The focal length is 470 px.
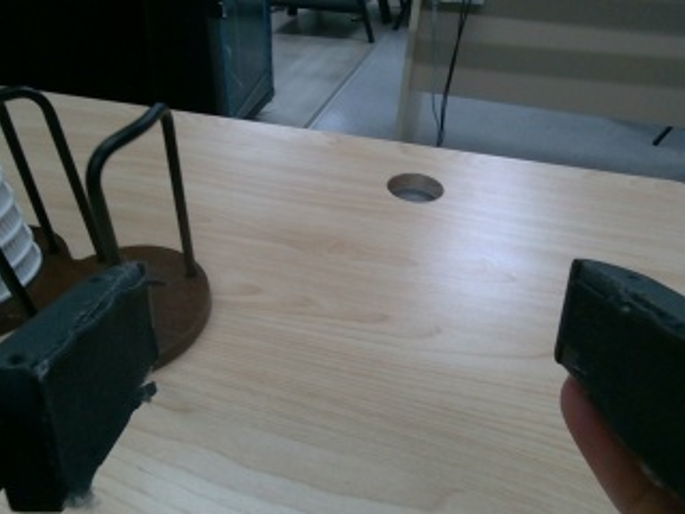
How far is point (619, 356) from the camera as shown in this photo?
77 mm

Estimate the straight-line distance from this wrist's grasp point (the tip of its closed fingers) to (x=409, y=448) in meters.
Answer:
0.15

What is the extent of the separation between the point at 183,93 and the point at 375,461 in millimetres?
1451

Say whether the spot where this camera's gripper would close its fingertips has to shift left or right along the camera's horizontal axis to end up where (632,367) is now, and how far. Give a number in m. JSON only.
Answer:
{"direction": "right", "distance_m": 0.042}

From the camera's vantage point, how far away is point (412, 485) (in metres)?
0.21

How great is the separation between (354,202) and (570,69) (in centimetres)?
125.0

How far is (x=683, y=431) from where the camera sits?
0.07 m

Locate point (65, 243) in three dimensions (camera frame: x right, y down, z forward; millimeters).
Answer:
(-205, -10, 332)

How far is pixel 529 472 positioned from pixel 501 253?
0.17m

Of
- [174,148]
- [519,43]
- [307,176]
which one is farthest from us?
[519,43]

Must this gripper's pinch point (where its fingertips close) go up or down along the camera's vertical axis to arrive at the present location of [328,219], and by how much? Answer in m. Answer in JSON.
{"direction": "up", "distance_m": 0.036}

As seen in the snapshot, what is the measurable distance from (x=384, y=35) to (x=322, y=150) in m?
3.09

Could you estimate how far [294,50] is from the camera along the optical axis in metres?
2.85

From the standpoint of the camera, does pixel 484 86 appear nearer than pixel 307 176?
No

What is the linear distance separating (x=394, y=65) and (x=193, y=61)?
5.191 feet

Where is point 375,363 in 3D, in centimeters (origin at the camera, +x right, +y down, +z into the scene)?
(1.8, 6.0, 26.5)

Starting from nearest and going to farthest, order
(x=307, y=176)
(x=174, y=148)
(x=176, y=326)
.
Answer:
(x=174, y=148) → (x=176, y=326) → (x=307, y=176)

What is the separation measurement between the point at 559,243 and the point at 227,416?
0.899ft

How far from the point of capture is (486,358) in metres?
0.27

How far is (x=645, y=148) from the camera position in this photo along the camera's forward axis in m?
2.00

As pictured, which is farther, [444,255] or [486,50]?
[486,50]

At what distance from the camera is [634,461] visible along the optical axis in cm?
7.5

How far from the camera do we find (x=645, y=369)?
0.07m

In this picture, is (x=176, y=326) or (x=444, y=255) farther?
(x=444, y=255)

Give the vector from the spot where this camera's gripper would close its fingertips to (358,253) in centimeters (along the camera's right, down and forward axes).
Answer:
(0.8, -0.9, 22.7)

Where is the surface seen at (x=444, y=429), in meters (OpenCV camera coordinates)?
(0.051, 0.087, 0.236)

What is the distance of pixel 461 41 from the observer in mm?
1372
